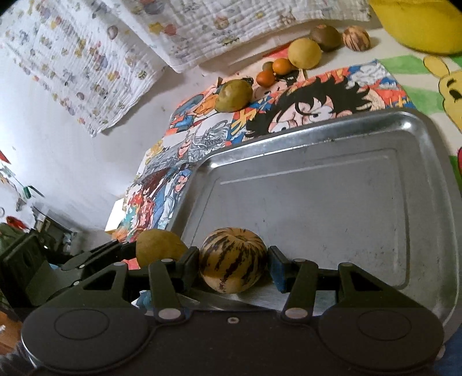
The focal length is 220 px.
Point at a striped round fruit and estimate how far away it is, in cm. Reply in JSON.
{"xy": [233, 255], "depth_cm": 12.4}
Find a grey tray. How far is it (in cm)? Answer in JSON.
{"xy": [364, 189], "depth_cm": 15.6}
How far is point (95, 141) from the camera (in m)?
0.773
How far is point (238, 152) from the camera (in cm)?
27.8
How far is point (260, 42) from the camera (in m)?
0.359
